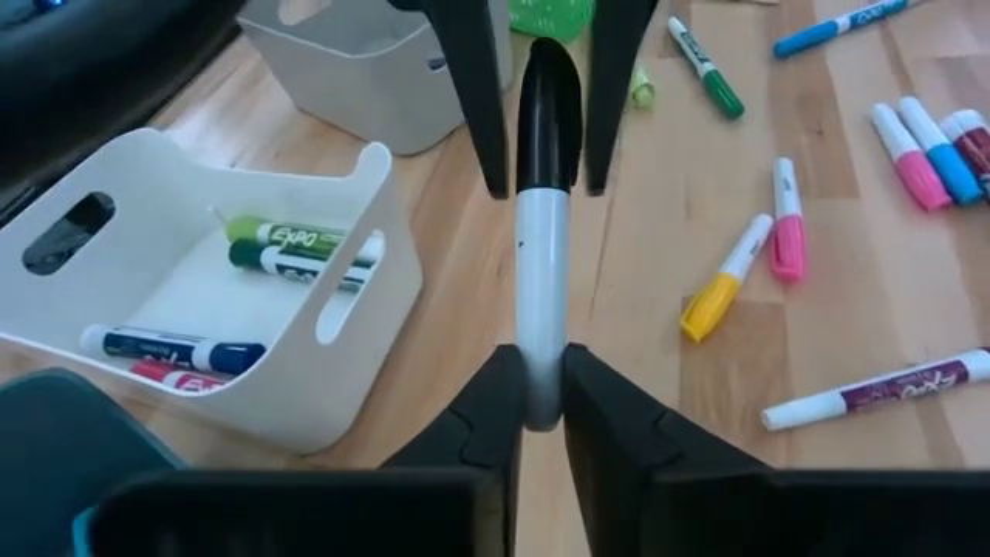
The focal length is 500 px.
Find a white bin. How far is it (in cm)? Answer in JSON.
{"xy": [152, 279], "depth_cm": 31.6}
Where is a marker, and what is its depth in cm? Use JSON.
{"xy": [709, 304], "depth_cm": 23.2}
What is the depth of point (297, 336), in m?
0.183
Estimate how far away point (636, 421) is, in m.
0.071
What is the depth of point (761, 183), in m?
0.284
